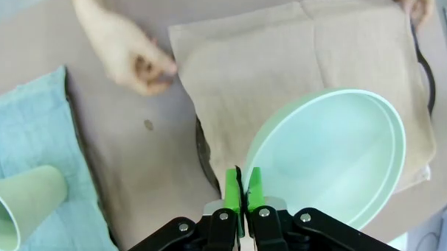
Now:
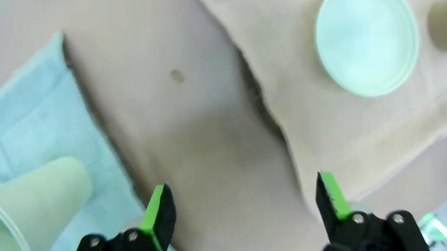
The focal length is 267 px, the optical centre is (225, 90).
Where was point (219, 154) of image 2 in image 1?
[167, 190]
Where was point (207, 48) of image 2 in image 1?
[175, 111]
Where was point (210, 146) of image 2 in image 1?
[162, 183]
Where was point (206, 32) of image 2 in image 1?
[177, 98]
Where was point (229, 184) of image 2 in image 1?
[171, 214]
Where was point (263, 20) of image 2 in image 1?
[221, 100]
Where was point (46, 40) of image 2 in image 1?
[51, 70]
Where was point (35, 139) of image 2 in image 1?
[28, 146]
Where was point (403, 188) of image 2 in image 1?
hidden
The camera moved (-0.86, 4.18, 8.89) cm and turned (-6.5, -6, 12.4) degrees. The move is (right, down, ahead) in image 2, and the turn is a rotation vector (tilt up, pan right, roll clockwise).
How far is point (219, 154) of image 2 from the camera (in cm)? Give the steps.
Match in image 1: (167, 190)
Lens distortion: too large to triangulate
Depth by eye ≈ 29.5 cm
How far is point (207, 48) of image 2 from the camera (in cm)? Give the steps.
Match in image 1: (175, 111)
Lens distortion: small
With the camera's turn undone = (175, 111) rotated by (6.5, 6, -12.4) degrees = (206, 88)
Disparity in y = 88 - 48 = 40 px
Pixels from centre = 88 - 90 = -2 px
Depth = (focal length × move down - pixels from centre × move ahead) / disparity = (267 × 4.18 - (-2) × 8.89) / 40 = (1116.06 - (-17.78)) / 40 = 1133.84 / 40 = 28.3 cm
